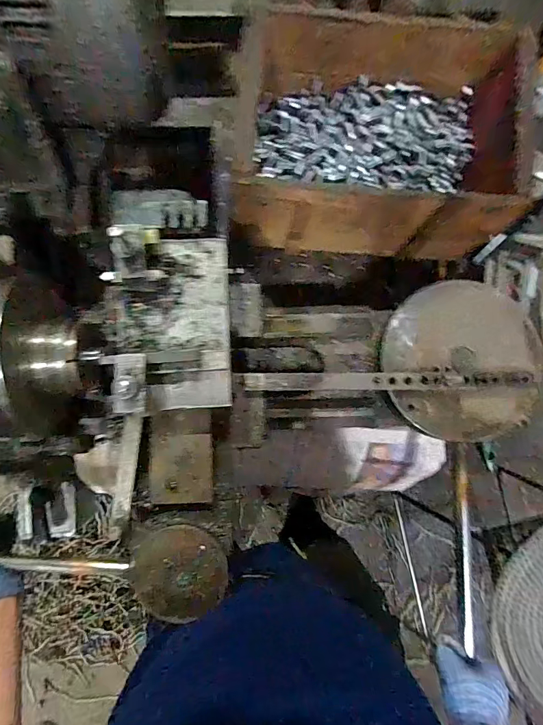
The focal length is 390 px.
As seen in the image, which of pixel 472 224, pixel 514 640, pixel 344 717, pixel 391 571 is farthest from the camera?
pixel 391 571

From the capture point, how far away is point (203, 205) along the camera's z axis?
451mm

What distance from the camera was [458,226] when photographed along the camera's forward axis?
0.56 metres

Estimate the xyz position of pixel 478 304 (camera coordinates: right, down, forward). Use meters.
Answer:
(0.246, -0.066, 0.501)

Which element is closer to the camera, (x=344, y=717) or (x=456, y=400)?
(x=344, y=717)

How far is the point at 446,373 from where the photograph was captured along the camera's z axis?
477 millimetres

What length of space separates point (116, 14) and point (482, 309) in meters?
0.51

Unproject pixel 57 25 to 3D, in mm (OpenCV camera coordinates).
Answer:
(-217, -336, 417)

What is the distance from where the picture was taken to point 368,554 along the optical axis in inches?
50.09

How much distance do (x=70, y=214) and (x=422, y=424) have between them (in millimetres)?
534

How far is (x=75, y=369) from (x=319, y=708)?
0.38 m

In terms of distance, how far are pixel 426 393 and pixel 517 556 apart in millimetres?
410

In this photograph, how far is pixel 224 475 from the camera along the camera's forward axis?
442 mm

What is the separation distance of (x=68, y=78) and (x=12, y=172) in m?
0.12

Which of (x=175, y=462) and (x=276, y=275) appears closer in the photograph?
(x=175, y=462)

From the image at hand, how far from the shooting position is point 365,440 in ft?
1.89

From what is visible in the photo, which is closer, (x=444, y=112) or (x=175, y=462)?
(x=175, y=462)

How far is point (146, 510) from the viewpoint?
415 mm

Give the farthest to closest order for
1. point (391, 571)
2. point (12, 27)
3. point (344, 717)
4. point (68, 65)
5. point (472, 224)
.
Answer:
point (391, 571)
point (472, 224)
point (68, 65)
point (12, 27)
point (344, 717)

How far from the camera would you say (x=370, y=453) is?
1.917 ft

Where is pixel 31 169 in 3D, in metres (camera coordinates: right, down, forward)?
(-0.293, -0.232, 0.484)

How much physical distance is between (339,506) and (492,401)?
0.92m

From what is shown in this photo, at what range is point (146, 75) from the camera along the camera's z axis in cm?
49.0
